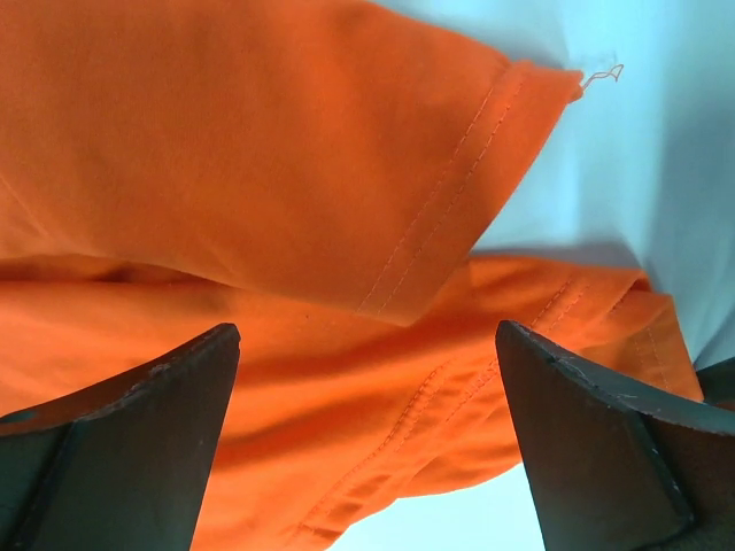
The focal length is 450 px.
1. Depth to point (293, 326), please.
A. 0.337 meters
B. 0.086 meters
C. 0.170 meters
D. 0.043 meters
C
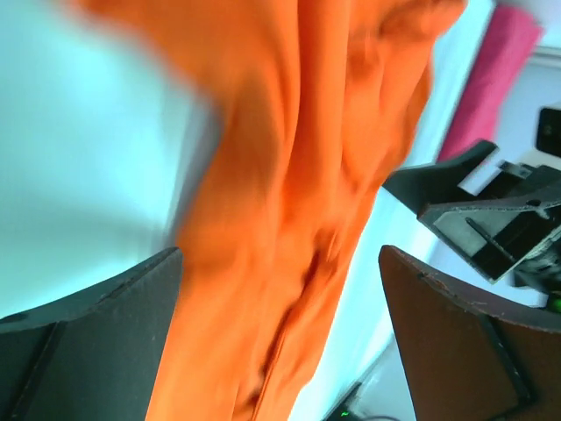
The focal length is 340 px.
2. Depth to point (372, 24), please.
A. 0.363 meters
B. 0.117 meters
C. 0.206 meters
C
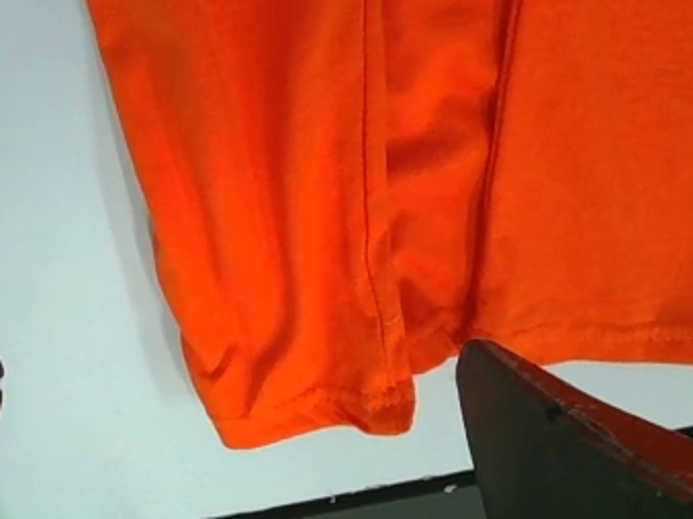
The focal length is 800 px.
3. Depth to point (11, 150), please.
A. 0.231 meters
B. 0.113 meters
A
